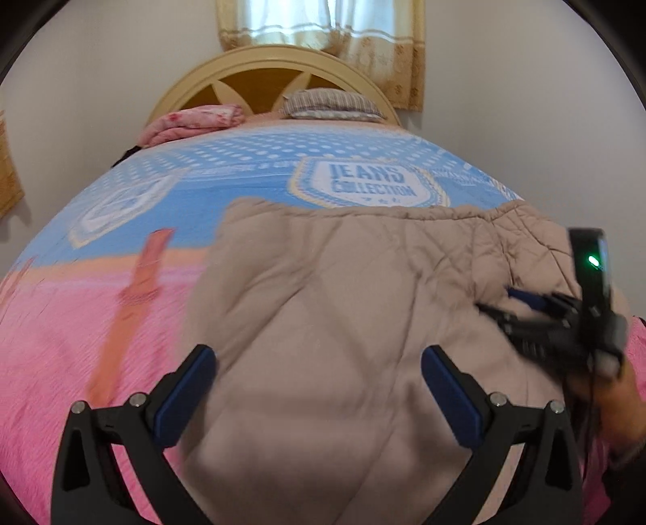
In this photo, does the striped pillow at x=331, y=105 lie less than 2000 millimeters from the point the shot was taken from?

Yes.

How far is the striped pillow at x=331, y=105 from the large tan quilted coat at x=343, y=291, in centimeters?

Approximately 142.0 centimeters.

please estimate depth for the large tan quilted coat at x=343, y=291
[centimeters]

Approximately 16.3 centimeters.

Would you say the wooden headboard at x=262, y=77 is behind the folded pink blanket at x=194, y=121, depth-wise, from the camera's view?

Yes.

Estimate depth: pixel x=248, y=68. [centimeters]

Approximately 115.1 centimeters.

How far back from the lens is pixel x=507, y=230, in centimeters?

Approximately 26.4 centimeters.

